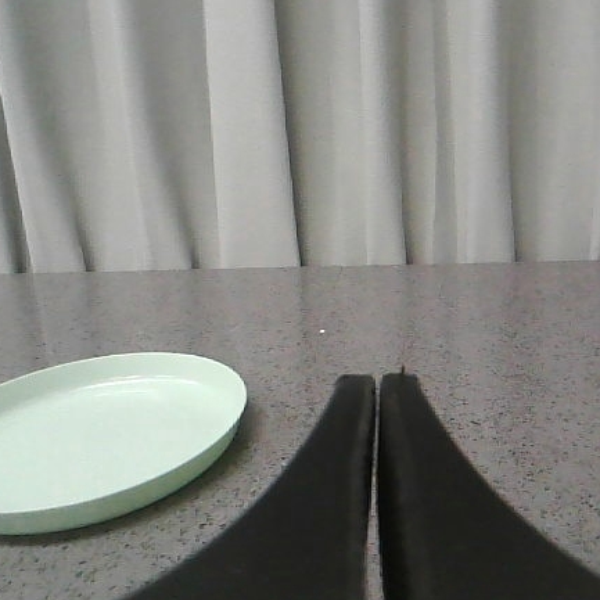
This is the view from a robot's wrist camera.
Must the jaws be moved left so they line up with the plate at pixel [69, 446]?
yes
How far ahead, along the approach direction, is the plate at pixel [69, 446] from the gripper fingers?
228 millimetres
